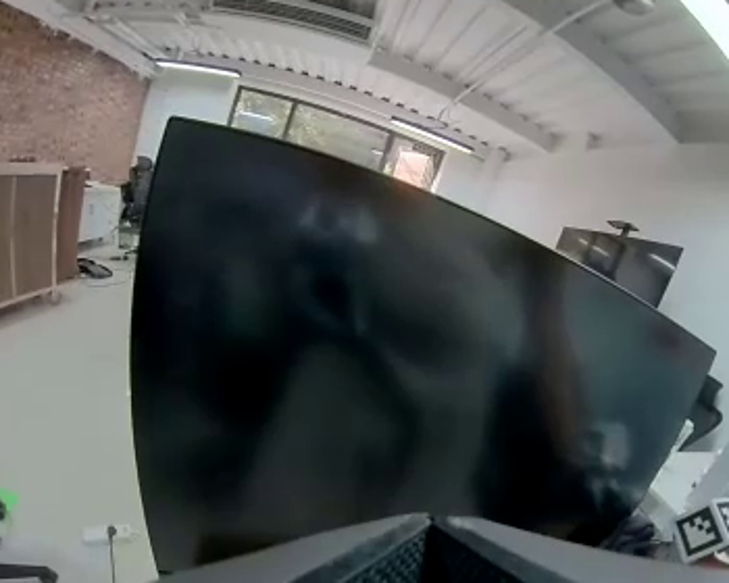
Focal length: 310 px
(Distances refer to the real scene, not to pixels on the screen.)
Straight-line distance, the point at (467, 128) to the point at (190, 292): 5119 mm.
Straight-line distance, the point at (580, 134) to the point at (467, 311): 4051 mm.
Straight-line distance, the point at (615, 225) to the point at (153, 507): 2724 mm.
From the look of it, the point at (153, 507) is 188 mm from the camera.
